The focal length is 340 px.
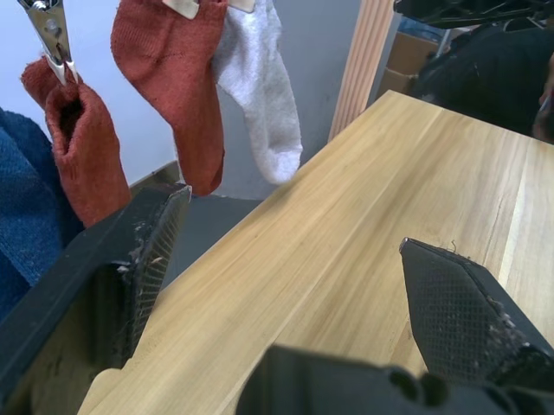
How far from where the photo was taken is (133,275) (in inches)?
2.48

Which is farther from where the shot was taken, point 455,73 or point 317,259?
point 455,73

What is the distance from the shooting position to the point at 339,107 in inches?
21.85

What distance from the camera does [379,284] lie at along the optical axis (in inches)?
11.02

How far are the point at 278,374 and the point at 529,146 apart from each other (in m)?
0.48

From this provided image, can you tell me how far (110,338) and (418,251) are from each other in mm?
81

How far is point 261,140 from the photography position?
265 mm

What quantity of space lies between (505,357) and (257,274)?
252 millimetres

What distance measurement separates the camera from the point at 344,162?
0.40 meters

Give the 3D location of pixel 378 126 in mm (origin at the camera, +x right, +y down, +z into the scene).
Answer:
(138, -108, 457)

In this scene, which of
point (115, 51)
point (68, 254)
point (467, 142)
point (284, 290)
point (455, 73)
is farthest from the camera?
point (455, 73)

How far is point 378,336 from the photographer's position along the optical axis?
24.9 cm

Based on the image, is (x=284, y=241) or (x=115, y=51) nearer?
(x=115, y=51)

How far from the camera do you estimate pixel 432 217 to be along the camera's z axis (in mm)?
338

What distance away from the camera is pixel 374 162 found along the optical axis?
39.7 centimetres

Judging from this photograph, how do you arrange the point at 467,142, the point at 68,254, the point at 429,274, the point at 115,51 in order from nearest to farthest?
the point at 68,254 → the point at 429,274 → the point at 115,51 → the point at 467,142

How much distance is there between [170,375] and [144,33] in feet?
0.76

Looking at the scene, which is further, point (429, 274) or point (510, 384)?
point (429, 274)

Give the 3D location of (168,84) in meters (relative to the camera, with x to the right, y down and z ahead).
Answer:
(-0.070, -0.079, 0.217)

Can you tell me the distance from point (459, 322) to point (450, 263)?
1.4cm

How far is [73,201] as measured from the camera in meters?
0.15

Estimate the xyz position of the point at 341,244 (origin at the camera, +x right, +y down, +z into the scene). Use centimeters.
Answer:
(6.0, 3.5, 31.7)

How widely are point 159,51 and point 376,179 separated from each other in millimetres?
254
